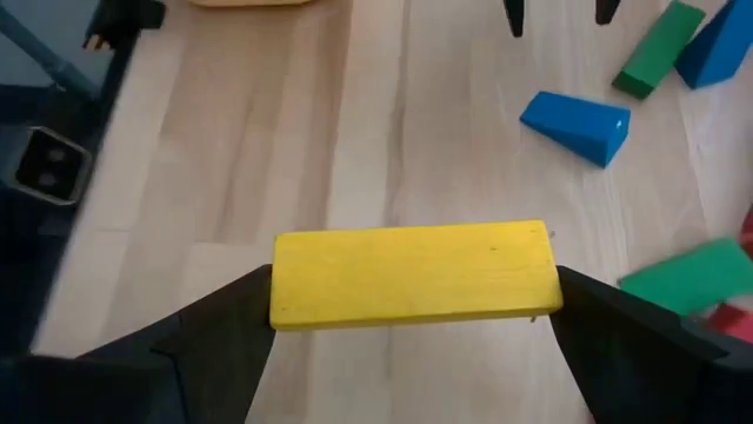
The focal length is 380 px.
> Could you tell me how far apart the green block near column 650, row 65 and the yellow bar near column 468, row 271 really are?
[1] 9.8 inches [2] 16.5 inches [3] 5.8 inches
1
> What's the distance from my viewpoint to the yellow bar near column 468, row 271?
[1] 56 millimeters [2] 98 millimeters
2
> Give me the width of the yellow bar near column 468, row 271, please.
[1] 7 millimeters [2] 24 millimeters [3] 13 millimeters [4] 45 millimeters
2
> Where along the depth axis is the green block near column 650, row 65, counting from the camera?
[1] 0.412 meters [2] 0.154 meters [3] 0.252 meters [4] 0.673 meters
3
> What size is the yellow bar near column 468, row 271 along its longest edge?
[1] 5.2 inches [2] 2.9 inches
2
